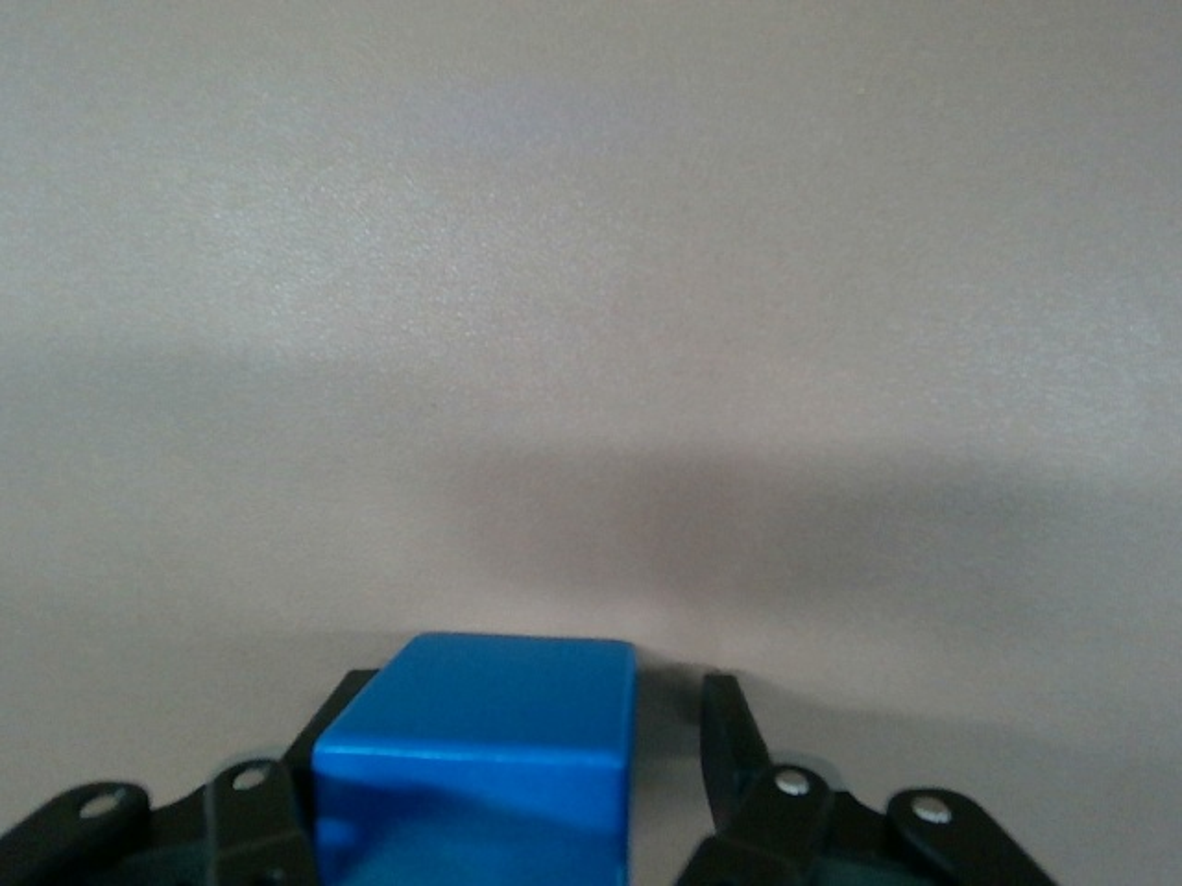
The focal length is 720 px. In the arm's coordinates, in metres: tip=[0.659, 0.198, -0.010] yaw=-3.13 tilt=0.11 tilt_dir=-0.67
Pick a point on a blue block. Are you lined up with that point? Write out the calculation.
Blue block: at (482, 755)
Spot straight below the gripper: (548, 705)
Gap right in the image ≈ -0.003 m
Gap up in the image ≈ 0.014 m (as if seen from straight overhead; perspective puts the point's pixel below the landing spot)
Image right, in the arm's axes = (cos(yaw), sin(yaw)) = (cos(-3.13), sin(-3.13)) = (-1.000, -0.012)
Image up, in the arm's axes = (-sin(yaw), cos(yaw)) = (0.012, -1.000)
Move = gap right * image right + gap up * image up = -0.003 * (-1.000, -0.012) + 0.014 * (0.012, -1.000) = (0.003, -0.014) m
Goal = tip + move = (0.659, 0.198) + (0.003, -0.014) = (0.662, 0.184) m
Distance to move = sqrt(0.003^2 + (-0.014)^2) = 0.014 m
Lined up (within 0.02 m)? 0.014 < 0.02, so yes
